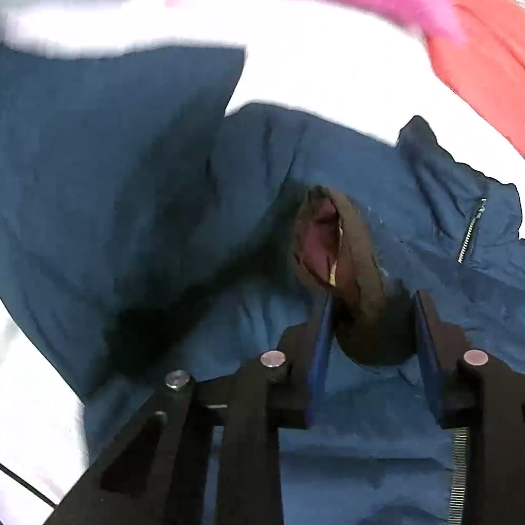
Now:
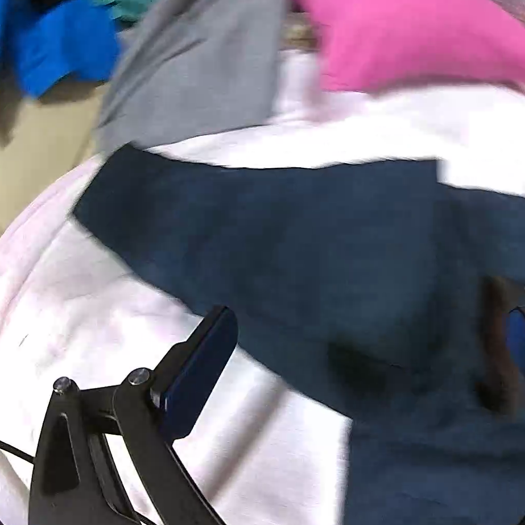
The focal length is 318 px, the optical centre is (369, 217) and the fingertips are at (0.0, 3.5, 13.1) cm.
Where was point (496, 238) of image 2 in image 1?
[312, 168]
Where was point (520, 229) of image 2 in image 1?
[347, 166]
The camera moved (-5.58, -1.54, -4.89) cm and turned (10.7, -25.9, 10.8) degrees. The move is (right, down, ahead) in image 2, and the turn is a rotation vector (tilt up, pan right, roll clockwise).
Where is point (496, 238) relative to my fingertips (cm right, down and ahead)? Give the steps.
In image 1: (312, 168)
Lens distortion: too large to triangulate
Estimated depth ~ 28.0 cm
Right of the camera ~ 11.9 cm
Down from the camera ~ 2.0 cm
Offset = (right, down, depth) - fingertips = (11.9, 2.0, 28.0) - (0.0, 3.5, 13.1) = (11.9, -1.5, 14.9) cm
Between the fingers? no
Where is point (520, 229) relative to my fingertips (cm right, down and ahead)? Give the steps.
In image 1: (347, 166)
Lens distortion: too large to triangulate
Estimated depth ~ 29.0 cm
Right of the camera ~ 14.9 cm
Down from the camera ~ 1.2 cm
Offset = (right, down, depth) - fingertips = (14.9, 1.2, 29.0) - (0.0, 3.5, 13.1) = (14.9, -2.3, 15.9) cm
Between the fingers? no
